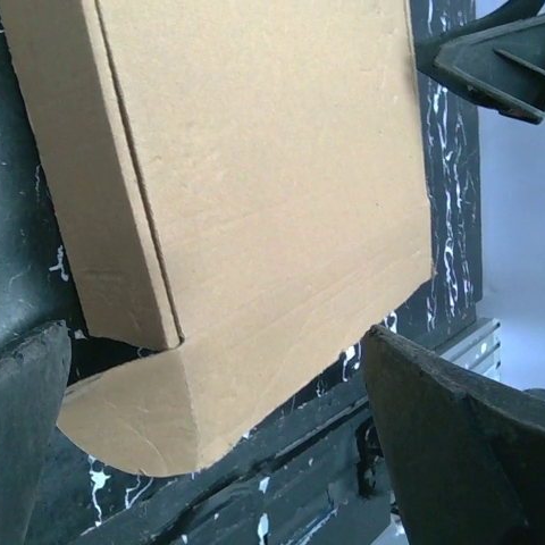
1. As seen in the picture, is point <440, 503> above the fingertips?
no
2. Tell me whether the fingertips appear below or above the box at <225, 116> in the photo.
below
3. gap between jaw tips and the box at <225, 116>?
~4.2 in
